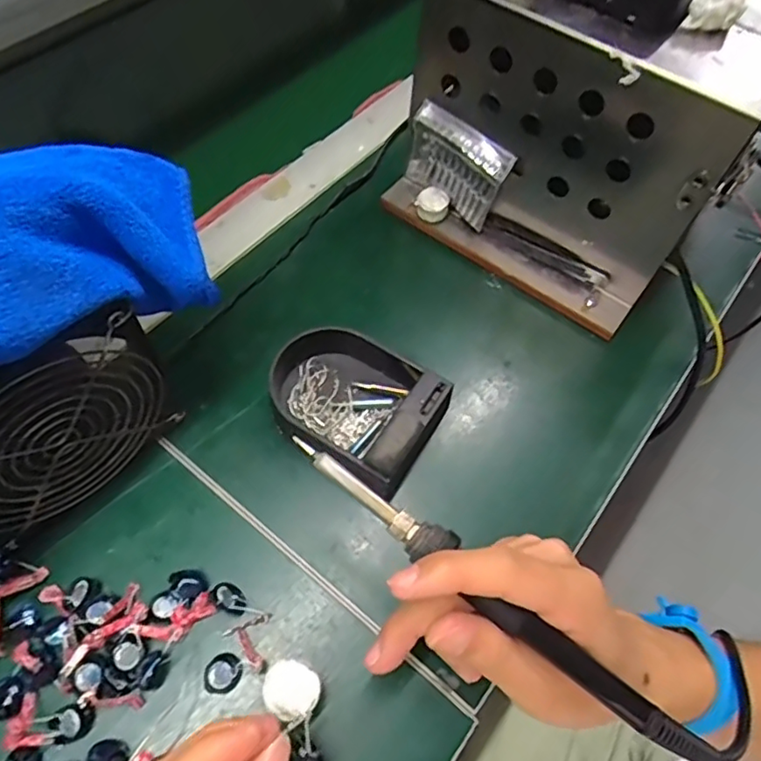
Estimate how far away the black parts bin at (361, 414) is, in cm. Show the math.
Endpoints: (277, 354), (424, 447)
Real size ≈ 10.5 cm
Apparent size = √((424 − 277)² + (447 − 354)²) = 174 px
Focal length ≈ 590 px
Depth = focal length × real size / apparent size = 590 × 10.5 / 174 = 35.6 cm
